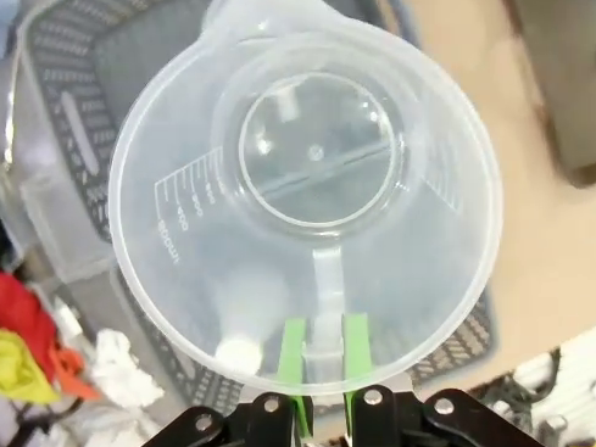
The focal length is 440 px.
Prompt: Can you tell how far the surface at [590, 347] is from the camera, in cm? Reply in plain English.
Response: The z-distance from the camera to the surface at [590, 347] is 66.9 cm.

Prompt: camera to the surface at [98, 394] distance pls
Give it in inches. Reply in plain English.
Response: The depth of the surface at [98, 394] is 57.5 in.

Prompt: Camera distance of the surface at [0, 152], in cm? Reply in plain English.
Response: The camera is separated from the surface at [0, 152] by 133.9 cm.

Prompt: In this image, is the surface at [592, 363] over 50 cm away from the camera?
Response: Yes.

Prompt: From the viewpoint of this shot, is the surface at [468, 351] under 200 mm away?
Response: No.

